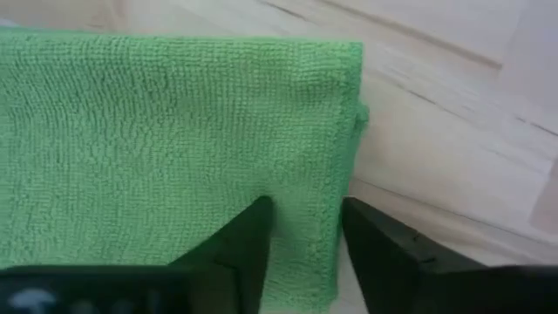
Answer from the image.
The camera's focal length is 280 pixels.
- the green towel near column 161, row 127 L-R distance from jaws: 2.1in to the left
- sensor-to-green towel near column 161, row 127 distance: 4.1in
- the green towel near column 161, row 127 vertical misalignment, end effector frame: 1.2in up
